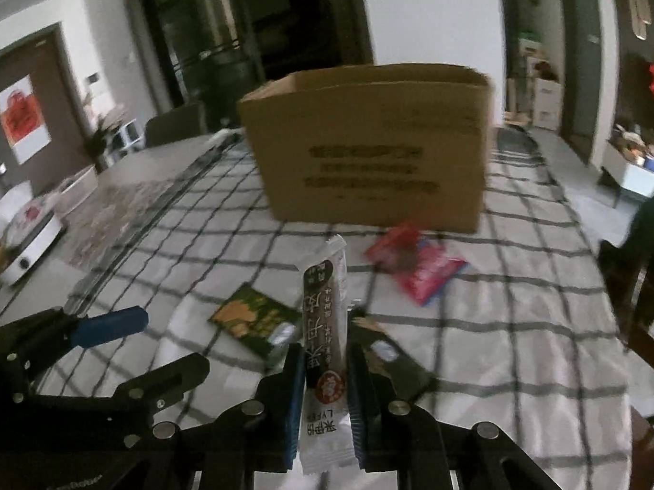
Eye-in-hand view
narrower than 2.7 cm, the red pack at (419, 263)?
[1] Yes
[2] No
[2] No
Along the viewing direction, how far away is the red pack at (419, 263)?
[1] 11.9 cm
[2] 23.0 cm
[2] 23.0 cm
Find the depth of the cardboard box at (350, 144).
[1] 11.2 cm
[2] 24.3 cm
[2] 24.3 cm
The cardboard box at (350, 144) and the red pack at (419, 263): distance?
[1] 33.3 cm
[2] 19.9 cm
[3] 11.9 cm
[3] 11.9 cm
